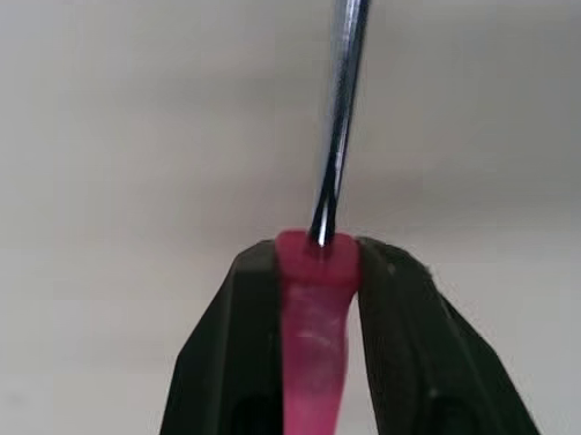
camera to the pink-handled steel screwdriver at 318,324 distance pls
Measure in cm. 9.3
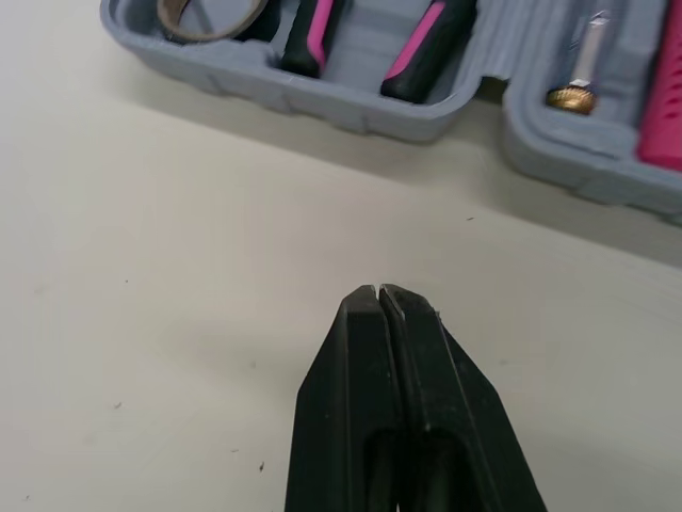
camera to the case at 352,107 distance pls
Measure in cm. 12.1
